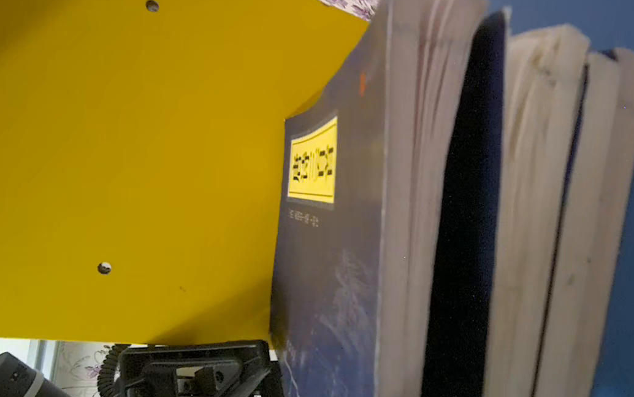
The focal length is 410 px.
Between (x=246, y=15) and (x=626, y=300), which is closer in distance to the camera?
(x=626, y=300)

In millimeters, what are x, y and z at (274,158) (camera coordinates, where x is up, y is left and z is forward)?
(22, 23, 254)

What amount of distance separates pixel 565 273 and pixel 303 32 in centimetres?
21.4

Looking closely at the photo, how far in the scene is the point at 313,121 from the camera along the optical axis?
0.175 metres

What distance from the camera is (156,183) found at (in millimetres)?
238

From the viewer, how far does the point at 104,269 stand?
234 millimetres

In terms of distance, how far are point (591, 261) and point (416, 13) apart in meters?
0.065

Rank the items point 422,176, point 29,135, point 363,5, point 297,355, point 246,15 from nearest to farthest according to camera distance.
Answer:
point 422,176 → point 297,355 → point 29,135 → point 246,15 → point 363,5

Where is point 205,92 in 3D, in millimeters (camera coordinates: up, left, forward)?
(54, 58, 243)

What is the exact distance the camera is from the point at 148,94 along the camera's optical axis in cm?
23.6

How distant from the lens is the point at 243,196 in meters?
0.250

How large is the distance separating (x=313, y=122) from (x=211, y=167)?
0.088 metres

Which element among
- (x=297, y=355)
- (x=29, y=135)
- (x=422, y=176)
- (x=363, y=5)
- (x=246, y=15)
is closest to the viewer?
(x=422, y=176)

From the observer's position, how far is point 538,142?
3.03 inches

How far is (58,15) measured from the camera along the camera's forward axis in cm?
22.6

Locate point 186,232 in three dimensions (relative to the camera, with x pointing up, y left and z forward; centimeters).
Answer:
(-1.8, 6.9, 24.2)

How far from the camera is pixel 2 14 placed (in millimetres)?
220

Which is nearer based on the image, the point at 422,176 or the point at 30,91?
the point at 422,176

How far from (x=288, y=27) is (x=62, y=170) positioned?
0.448 feet

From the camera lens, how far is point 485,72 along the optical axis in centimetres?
7.7

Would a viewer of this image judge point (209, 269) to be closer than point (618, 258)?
No

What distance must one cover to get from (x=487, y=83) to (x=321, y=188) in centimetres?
8.4
